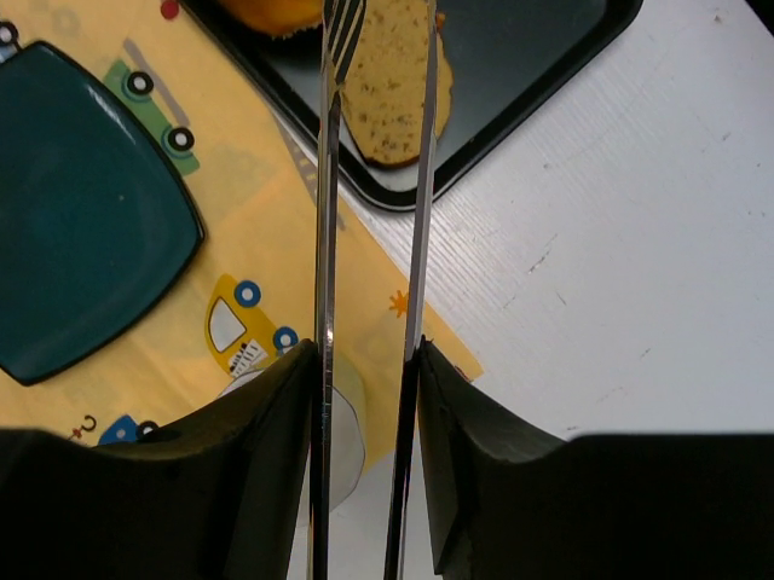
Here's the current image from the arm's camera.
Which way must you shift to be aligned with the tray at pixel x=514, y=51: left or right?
I'd say right.
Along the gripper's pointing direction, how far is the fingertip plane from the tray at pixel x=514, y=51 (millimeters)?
Close to 257 mm.
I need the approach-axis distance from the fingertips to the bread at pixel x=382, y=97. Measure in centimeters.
21.4 cm along the approach axis.
